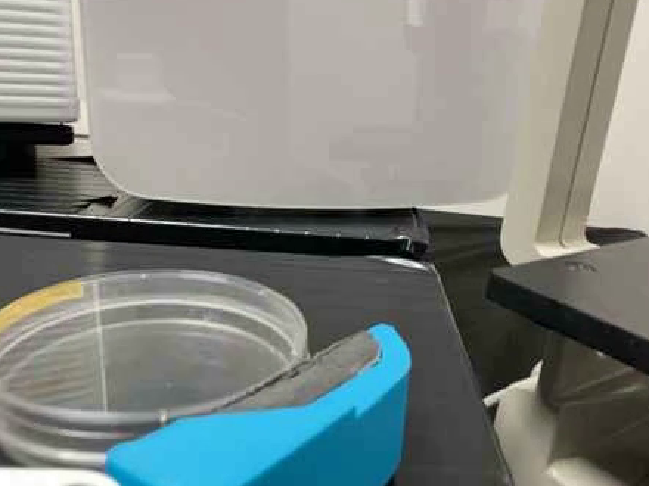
Give the depth of the point at (388, 158) relative to the camera. Measure in centimetres. Answer: approx. 38.2 cm
Give the 3D distance separating the point at (645, 357) and the point at (388, 158). Measure in centimetres. Answer: approx. 21.1 cm
By how much does the camera's distance to the point at (400, 34) exceed its distance to the point at (645, 357) (centimetres)? Answer: approx. 16.4 cm
Find the distance between the point at (509, 134) and the camera. Measure in centimetres. Answer: approx. 38.1 cm
What depth does the camera see the point at (429, 0) at (centimetres)? Answer: approx. 35.7 cm
what is distance of the point at (288, 125) to the camera
Measure in centimetres. Answer: approx. 36.9 cm
Please determine how far apart the point at (400, 34) and the point at (418, 19) are. Measure in centimetres. Answer: approx. 1.2 cm
